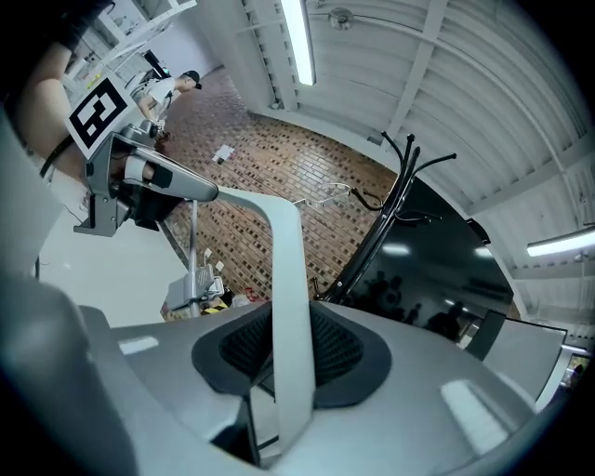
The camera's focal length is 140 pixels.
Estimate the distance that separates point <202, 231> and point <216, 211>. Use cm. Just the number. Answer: 28
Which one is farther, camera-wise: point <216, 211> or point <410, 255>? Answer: point <216, 211>
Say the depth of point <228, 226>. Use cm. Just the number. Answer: 136
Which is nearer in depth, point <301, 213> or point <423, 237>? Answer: point <423, 237>
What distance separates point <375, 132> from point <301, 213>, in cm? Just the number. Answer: 132
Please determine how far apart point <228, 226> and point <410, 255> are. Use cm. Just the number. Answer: 147
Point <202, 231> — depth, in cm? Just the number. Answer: 140
